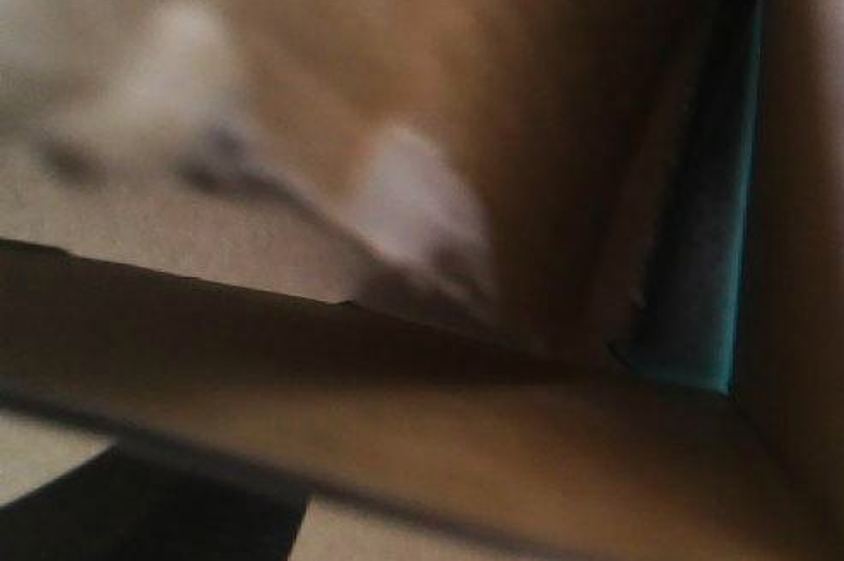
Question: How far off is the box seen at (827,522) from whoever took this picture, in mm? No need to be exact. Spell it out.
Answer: one hundred seven millimetres

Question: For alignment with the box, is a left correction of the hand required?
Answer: no

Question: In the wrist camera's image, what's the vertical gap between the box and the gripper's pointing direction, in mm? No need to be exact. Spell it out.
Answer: down by six millimetres

